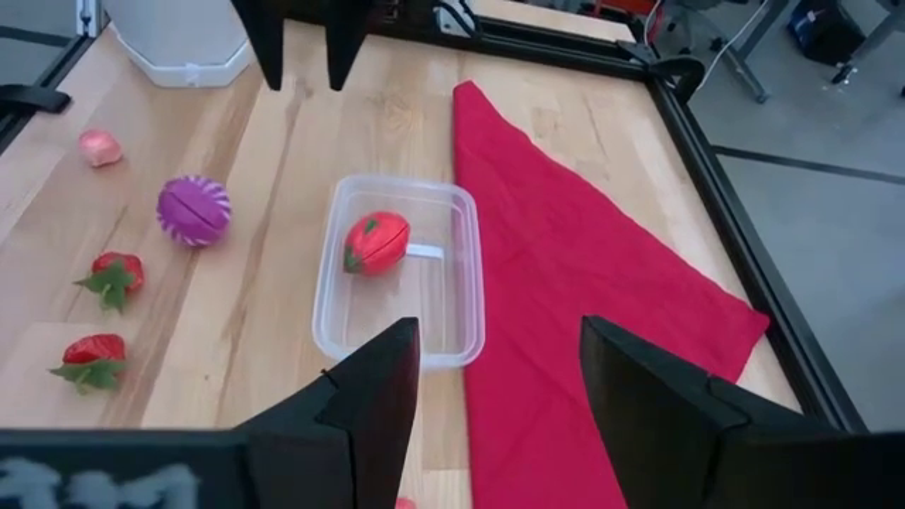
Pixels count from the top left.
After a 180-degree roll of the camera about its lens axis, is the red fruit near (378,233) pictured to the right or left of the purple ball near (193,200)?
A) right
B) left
B) left

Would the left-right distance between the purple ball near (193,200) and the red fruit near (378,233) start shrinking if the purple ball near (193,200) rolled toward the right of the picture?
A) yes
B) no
A) yes

